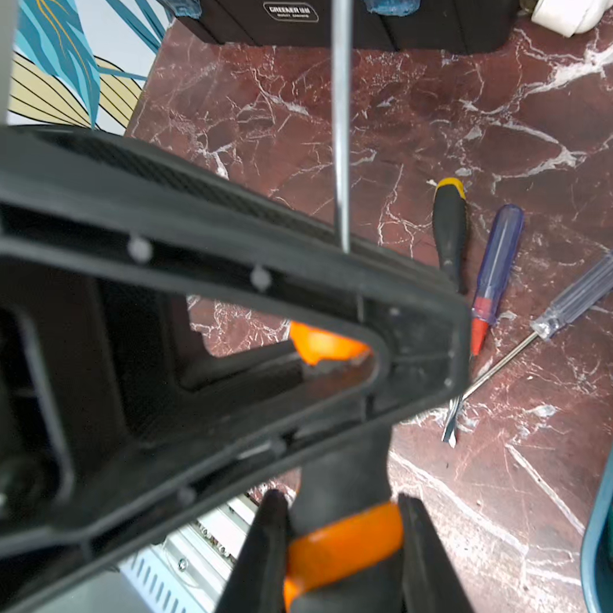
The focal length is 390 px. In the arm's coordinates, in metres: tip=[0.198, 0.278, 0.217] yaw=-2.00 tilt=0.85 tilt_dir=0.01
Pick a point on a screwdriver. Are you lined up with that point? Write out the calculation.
Screwdriver: at (339, 539)
Going straight down, the gripper lands at: (482, 451)
Error right in the image ~ 0.009 m (measured in the arm's xy plane; from this camera angle, the point appears left of the landing spot)
Error up in the image ~ 0.001 m
Image right, in the arm's axes = (cos(yaw), sin(yaw)) = (cos(-2.00), sin(-2.00)) = (-0.416, -0.909)
Image up, in the arm's axes = (-sin(yaw), cos(yaw)) = (0.909, -0.416)
Move = error right * image right + error up * image up = 0.009 * (-0.416, -0.909) + 0.001 * (0.909, -0.416) = (-0.003, -0.009) m
Goal = tip + move = (0.198, 0.278) + (-0.003, -0.009) = (0.195, 0.269) m
Distance to move = sqrt((-0.003)**2 + (-0.009)**2) = 0.009 m
Lined up (within 0.02 m)? 0.009 < 0.02, so yes
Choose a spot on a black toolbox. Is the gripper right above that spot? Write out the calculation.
Black toolbox: at (437, 11)
Going straight down, the gripper lands at: (482, 451)
Error right in the image ~ 0.003 m
Error up in the image ~ 0.295 m
Image right, in the arm's axes = (cos(yaw), sin(yaw)) = (cos(-2.00), sin(-2.00)) = (-0.416, -0.909)
Image up, in the arm's axes = (-sin(yaw), cos(yaw)) = (0.909, -0.416)
Move = error right * image right + error up * image up = 0.003 * (-0.416, -0.909) + 0.295 * (0.909, -0.416) = (0.267, -0.125) m
Goal = tip + move = (0.198, 0.278) + (0.267, -0.125) = (0.465, 0.153) m
Distance to move = sqrt(0.267**2 + (-0.125)**2) = 0.295 m
Lined up (within 0.02 m)? 0.295 >= 0.02, so no
